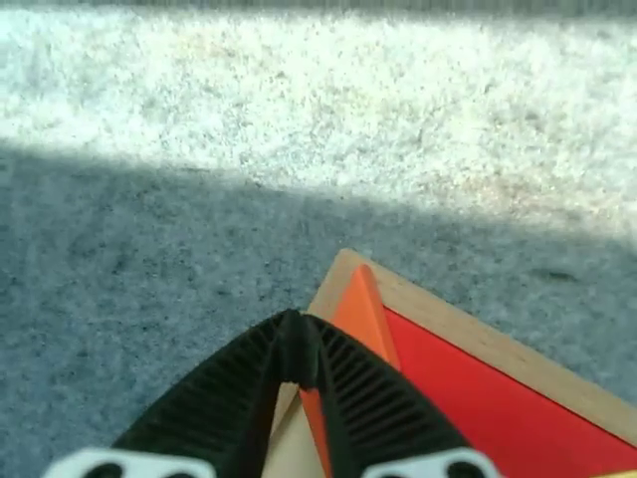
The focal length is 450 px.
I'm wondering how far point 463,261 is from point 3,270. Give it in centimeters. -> 17.4 cm.
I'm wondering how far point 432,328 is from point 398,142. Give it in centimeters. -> 6.0 cm.
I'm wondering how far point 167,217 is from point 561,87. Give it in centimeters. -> 13.6 cm.
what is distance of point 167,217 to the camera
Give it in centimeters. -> 16.2 cm.
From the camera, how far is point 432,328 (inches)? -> 5.5 in.
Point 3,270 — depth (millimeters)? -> 176 mm.
